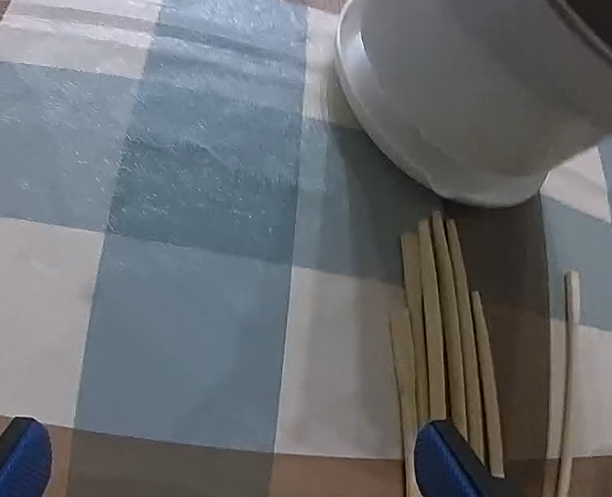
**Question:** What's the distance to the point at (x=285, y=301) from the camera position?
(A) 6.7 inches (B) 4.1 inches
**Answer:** (A)

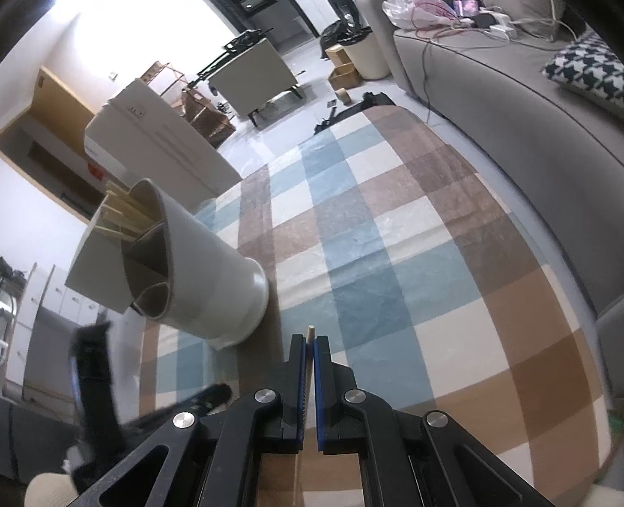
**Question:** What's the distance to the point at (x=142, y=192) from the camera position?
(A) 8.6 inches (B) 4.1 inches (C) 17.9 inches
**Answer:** (A)

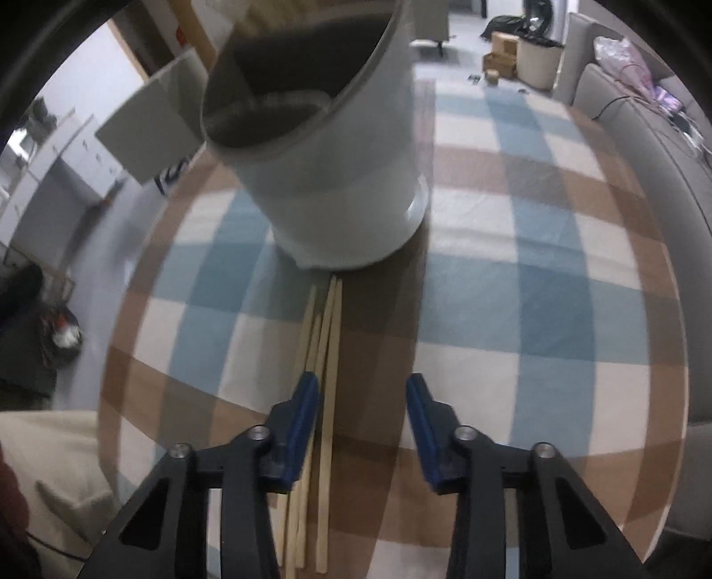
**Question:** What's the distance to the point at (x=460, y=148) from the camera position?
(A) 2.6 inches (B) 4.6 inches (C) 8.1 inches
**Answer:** (C)

